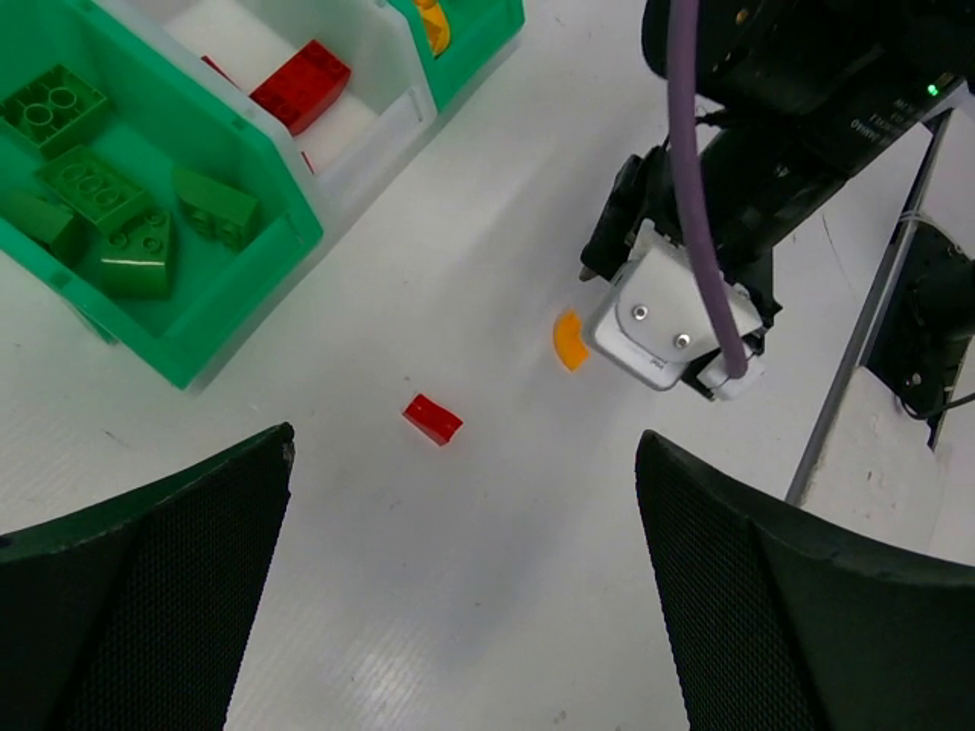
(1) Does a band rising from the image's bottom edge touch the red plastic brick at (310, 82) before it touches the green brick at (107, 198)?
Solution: No.
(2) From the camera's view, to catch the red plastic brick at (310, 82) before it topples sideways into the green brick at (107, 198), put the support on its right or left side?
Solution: Left.
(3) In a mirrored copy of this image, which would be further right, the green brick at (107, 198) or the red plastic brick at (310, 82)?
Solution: The green brick.
